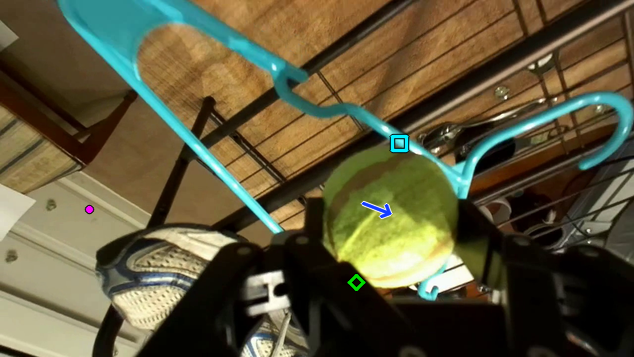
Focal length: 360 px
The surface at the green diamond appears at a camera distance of 3.7in.
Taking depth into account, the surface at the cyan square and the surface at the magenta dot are 71.0in apart.
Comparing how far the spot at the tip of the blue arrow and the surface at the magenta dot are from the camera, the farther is the surface at the magenta dot.
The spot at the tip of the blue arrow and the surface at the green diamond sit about 2.2in from each other.
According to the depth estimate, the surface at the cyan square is 8.5in from the camera.
